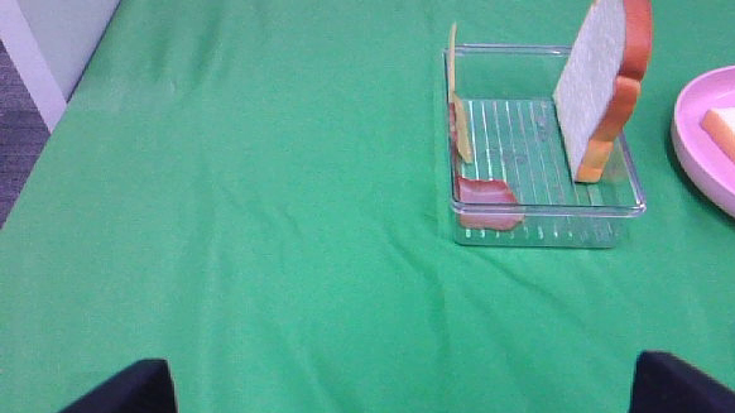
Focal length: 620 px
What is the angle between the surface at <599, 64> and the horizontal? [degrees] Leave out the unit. 86
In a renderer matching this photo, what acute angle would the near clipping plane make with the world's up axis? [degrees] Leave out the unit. 48
